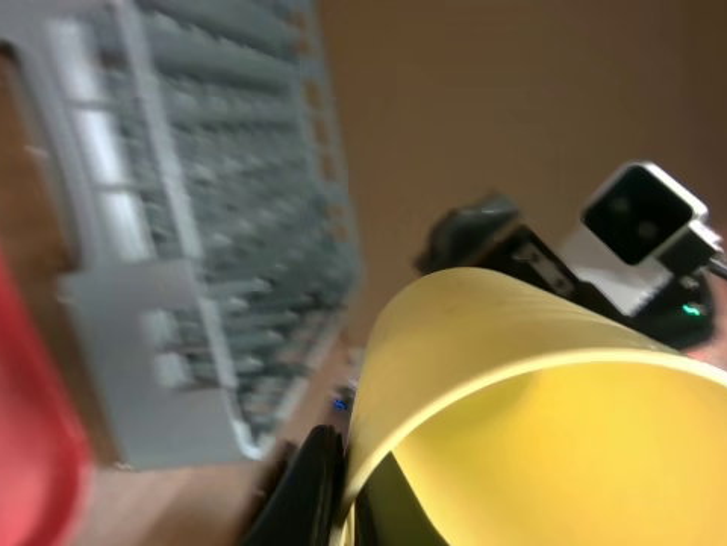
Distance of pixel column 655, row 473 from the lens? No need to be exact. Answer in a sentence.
Pixel column 655, row 473 appears at a camera distance of 10 cm.
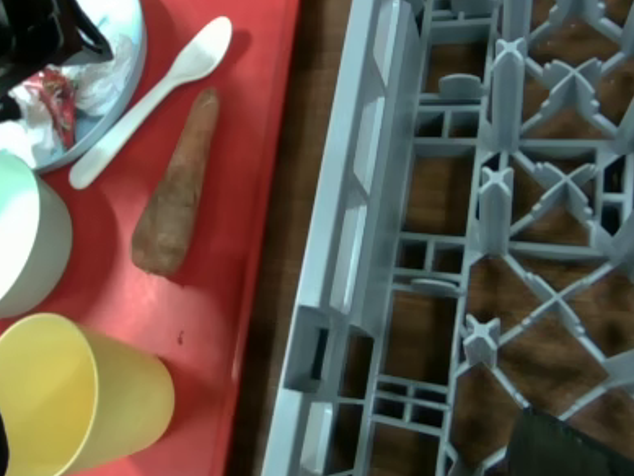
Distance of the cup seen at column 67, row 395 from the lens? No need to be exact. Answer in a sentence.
The cup seen at column 67, row 395 appears at a camera distance of 28 cm.
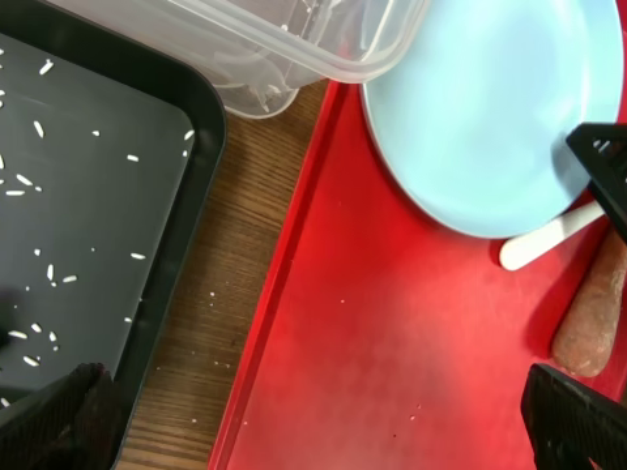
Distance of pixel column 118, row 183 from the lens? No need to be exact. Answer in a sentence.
Pixel column 118, row 183 appears at a camera distance of 20 cm.
